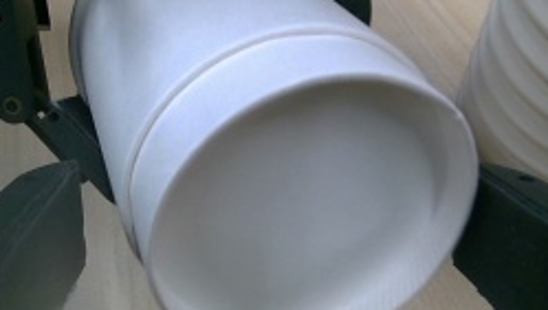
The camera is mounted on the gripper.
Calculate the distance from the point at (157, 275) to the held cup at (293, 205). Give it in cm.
Straight line: 2.6 centimetres.
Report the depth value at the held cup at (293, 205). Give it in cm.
Depth: 8.3 centimetres.
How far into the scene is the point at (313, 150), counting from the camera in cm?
Roughly 7.9 centimetres from the viewpoint.
